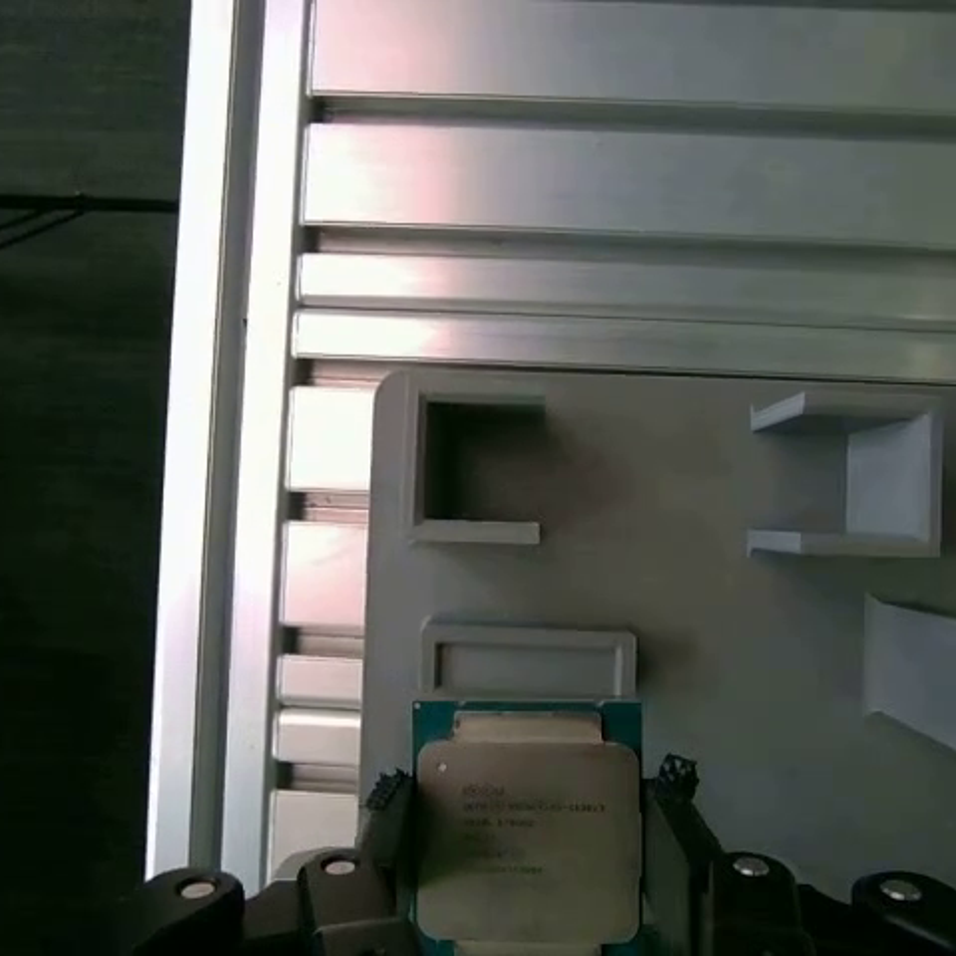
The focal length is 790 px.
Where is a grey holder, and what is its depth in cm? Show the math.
Position in the image: (891, 433)
Edges: (843, 553), (848, 392)
Size in the image = sqrt((848 - 843)^2 + (553 - 392)^2) = 161 px
Actual size: about 3.8 cm
Depth = focal length * actual size / size in the image = 790 * 3.8 / 161 = 18.6 cm
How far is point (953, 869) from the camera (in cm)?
22.0
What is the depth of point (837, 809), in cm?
22.1
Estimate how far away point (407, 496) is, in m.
0.19
